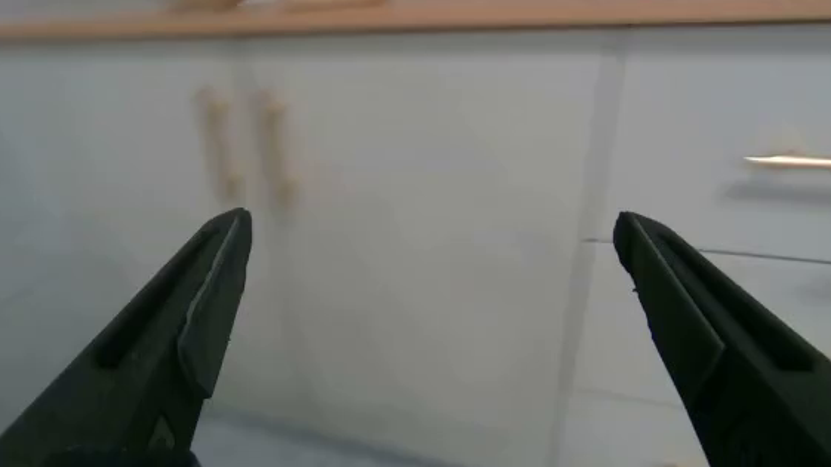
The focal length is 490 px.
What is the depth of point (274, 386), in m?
0.865
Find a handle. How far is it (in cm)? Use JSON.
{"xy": [214, 106], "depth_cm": 58.1}
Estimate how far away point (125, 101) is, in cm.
60.9
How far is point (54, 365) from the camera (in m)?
0.864
